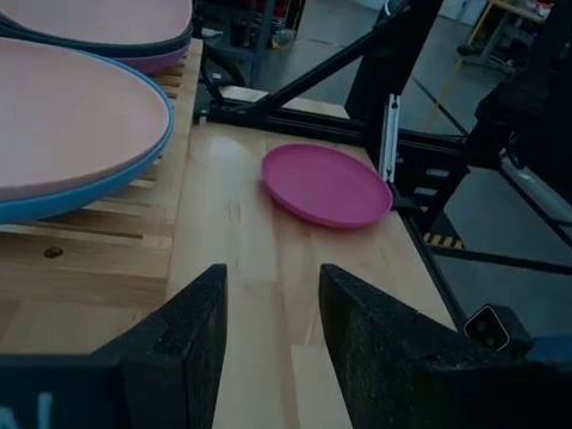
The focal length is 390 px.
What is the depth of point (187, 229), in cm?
46.1
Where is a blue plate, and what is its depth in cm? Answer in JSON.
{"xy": [31, 209], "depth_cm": 15.6}
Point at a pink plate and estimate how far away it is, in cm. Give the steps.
Location: (319, 182)
Edges: (262, 161), (387, 211)
Apparent span = sqrt((387 - 262)**2 + (211 - 161)**2) = 135 px
Physical span ~ 19.7 cm
Distance = focal length * physical span / apparent span = 390 * 19.7 / 135 = 56.9 cm
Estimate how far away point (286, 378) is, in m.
0.341
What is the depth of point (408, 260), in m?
0.505
